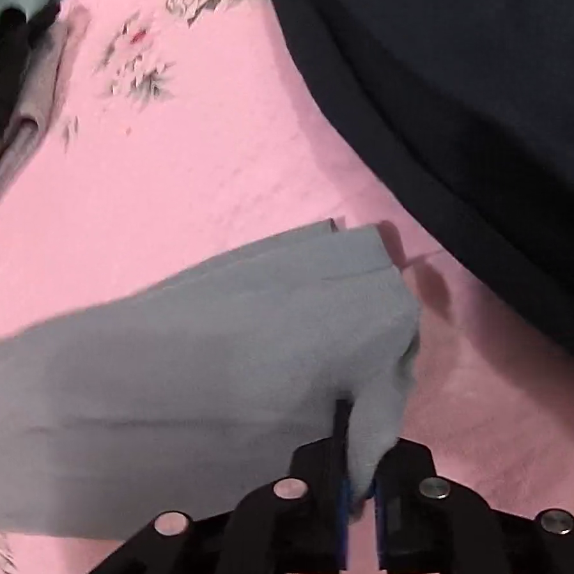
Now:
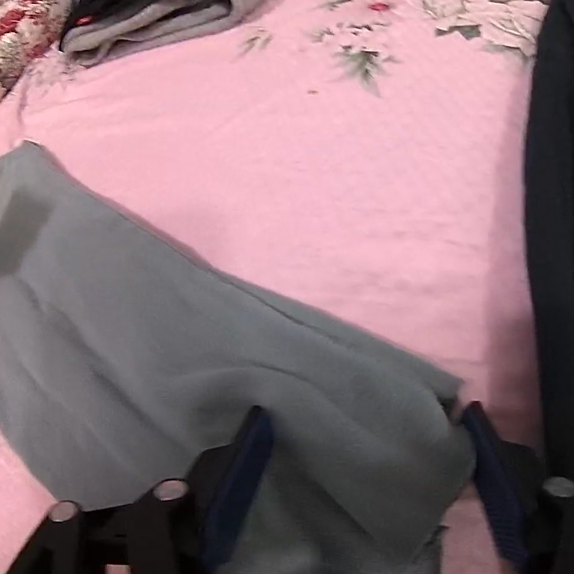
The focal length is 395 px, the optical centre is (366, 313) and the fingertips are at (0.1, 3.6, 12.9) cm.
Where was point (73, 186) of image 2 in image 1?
[18, 338]
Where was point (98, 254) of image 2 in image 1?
[69, 362]
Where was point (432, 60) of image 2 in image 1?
[196, 44]
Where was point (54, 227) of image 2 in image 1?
[26, 378]
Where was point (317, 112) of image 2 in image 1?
[140, 142]
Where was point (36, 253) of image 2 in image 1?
[27, 405]
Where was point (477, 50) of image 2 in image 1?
[225, 12]
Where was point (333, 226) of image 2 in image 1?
[194, 201]
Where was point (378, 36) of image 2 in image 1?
[149, 58]
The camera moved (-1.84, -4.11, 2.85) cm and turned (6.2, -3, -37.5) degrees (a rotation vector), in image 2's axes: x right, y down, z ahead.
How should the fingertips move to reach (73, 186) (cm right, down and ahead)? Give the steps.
Match in image 1: (18, 338)
Lens distortion: too large to triangulate
Depth by eye: about 18.3 cm
Right of the camera: about -18.1 cm
Down from the camera: about -7.8 cm
Offset = (right, down, depth) - fingertips = (-18.1, -7.8, 18.3) - (0.1, 3.6, 12.9) = (-18.2, -11.4, 5.4) cm
Between the fingers? no
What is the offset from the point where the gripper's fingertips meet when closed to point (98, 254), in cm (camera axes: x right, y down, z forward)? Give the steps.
Match in image 1: (69, 362)
Lens distortion: too large to triangulate
Depth by eye: about 15.6 cm
Right of the camera: about -12.9 cm
Down from the camera: about -2.9 cm
Offset = (right, down, depth) - fingertips = (-12.9, -2.9, 15.6) - (0.1, 3.6, 12.9) = (-13.0, -6.5, 2.7) cm
Between the fingers? no
